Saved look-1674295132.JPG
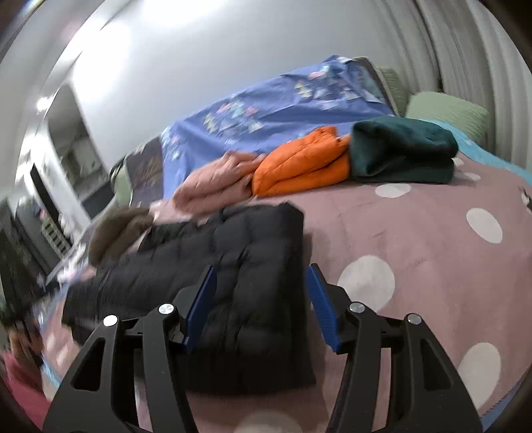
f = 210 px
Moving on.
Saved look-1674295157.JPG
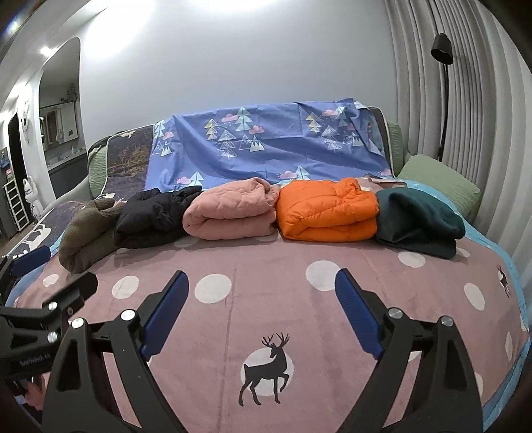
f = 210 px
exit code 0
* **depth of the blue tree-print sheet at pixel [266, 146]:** 1112 millimeters
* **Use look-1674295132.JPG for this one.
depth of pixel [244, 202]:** 499 millimeters
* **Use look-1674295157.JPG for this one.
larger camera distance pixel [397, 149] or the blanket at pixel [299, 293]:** pixel [397, 149]
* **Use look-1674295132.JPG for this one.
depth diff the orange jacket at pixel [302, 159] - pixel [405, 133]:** 115 millimeters
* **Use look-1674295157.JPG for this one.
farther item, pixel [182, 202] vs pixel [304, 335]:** pixel [182, 202]
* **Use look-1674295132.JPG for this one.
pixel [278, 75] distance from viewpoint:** 1115 millimeters
